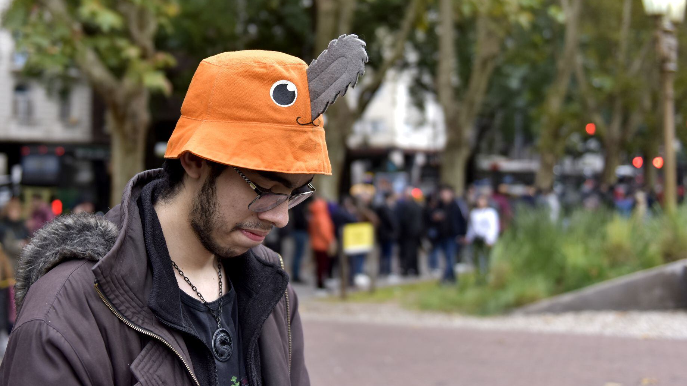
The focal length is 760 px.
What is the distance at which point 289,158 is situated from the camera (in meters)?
1.78

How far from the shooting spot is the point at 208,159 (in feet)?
5.95

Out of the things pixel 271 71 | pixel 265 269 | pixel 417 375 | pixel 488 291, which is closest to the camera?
pixel 271 71

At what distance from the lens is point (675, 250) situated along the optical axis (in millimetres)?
10190

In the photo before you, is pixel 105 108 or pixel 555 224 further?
pixel 105 108

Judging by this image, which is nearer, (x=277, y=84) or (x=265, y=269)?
(x=277, y=84)

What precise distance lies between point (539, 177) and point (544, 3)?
5602 mm

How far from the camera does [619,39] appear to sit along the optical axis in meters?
26.5

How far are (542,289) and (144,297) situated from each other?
9301mm

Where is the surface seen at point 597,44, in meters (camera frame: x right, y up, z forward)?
(10.45, 6.10, 31.24)

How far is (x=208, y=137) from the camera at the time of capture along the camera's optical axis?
1.76 metres

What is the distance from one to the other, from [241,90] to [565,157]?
53.0 metres

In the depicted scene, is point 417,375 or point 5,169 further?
point 5,169

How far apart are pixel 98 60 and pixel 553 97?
55.2 ft

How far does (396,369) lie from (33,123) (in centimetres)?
3517

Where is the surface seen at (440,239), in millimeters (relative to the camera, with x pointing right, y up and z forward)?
(1850, -893, 14415)

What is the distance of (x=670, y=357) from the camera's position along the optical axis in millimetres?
7336

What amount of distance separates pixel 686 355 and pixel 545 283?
3.23 m

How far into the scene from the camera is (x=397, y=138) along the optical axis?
63.0 metres

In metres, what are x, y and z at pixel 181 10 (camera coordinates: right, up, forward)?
(-4.16, 4.68, 19.44)

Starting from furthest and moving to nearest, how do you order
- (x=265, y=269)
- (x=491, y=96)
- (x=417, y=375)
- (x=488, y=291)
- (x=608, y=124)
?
1. (x=608, y=124)
2. (x=491, y=96)
3. (x=488, y=291)
4. (x=417, y=375)
5. (x=265, y=269)

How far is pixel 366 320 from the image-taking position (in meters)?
10.5

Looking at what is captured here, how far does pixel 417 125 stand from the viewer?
42.9 meters
